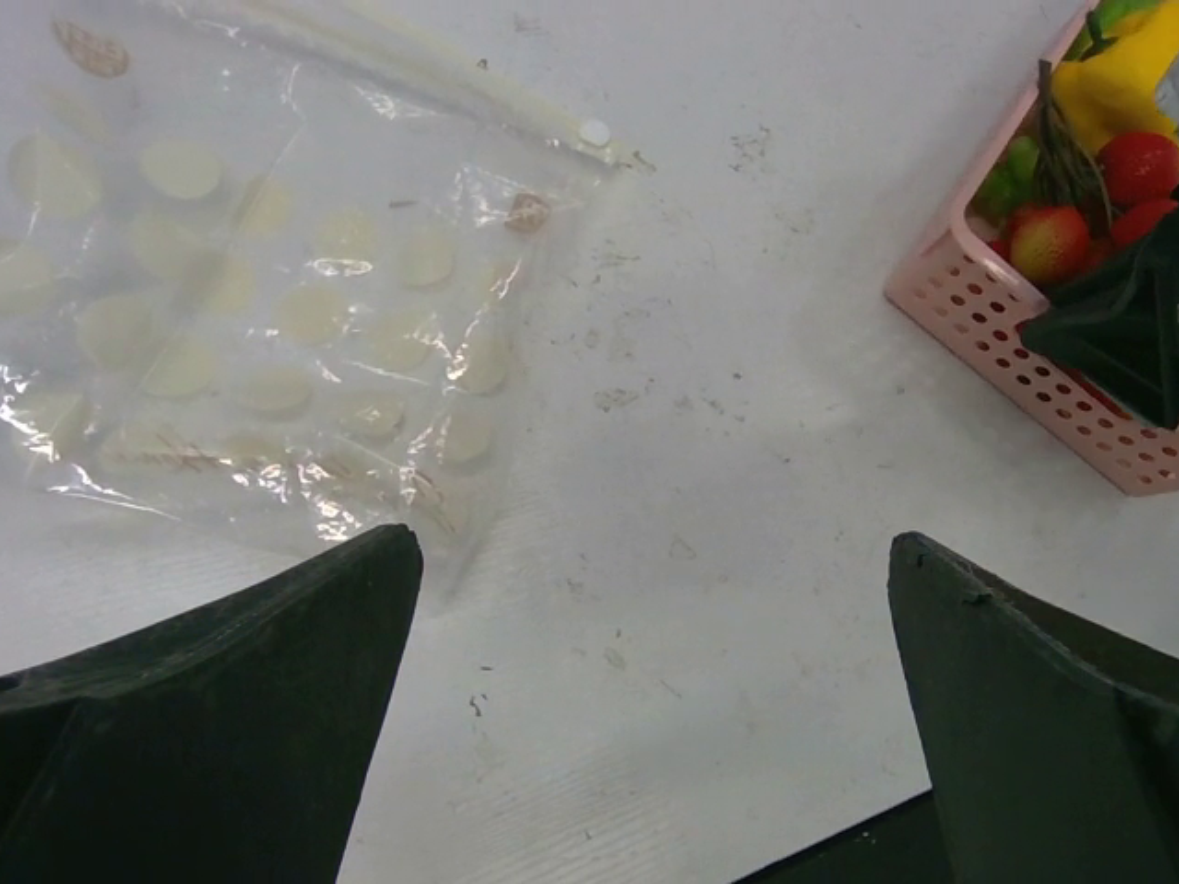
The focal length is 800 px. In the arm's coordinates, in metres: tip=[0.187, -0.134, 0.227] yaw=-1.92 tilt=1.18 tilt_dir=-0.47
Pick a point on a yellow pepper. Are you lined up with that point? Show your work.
Yellow pepper: at (1104, 87)
Where the gripper would land if lowered vertically: (529, 621)
Offset right in the picture ≈ 0.268 m
Offset up in the picture ≈ 0.271 m
Picture right, in the arm's axes = (cos(yaw), sin(yaw)) = (cos(-1.92), sin(-1.92)) = (-0.342, -0.940)
Picture up, in the arm's axes = (-sin(yaw), cos(yaw)) = (0.940, -0.342)
Move = offset right × picture right + offset up × picture up = 0.268 × (-0.342, -0.940) + 0.271 × (0.940, -0.342) = (0.163, -0.345) m
New position = tip + move = (0.187, -0.134) + (0.163, -0.345) = (0.350, -0.479) m
Length of the move = √(0.163² + (-0.345)²) = 0.382 m
Lined up (within 0.02 m)? 0.382 ≥ 0.02, so no
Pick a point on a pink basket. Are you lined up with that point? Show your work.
Pink basket: at (957, 286)
Where the gripper would land if lowered vertically: (529, 621)
Offset right in the picture ≈ 0.193 m
Offset up in the picture ≈ 0.163 m
Picture right, in the arm's axes = (cos(yaw), sin(yaw)) = (cos(-1.92), sin(-1.92)) = (-0.342, -0.940)
Picture up, in the arm's axes = (-sin(yaw), cos(yaw)) = (0.940, -0.342)
Move = offset right × picture right + offset up × picture up = 0.193 × (-0.342, -0.940) + 0.163 × (0.940, -0.342) = (0.087, -0.237) m
New position = tip + move = (0.187, -0.134) + (0.087, -0.237) = (0.274, -0.371) m
Length of the move = √(0.087² + (-0.237)²) = 0.252 m
Lined up (within 0.02 m)? 0.252 ≥ 0.02, so no
